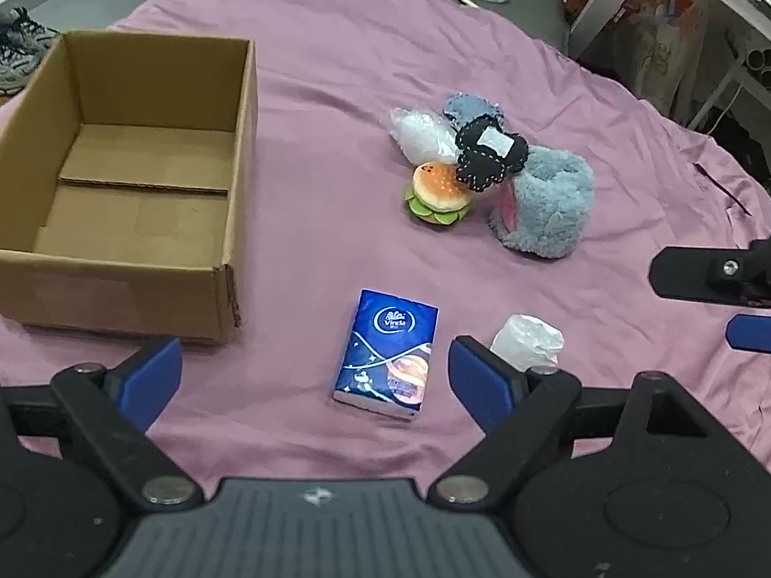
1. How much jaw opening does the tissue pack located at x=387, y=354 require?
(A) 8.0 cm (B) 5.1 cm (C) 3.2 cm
(B) 5.1 cm
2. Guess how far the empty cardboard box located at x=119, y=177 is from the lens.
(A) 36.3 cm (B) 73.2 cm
(A) 36.3 cm
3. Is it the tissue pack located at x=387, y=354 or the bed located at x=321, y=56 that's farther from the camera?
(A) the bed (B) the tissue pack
(A) the bed
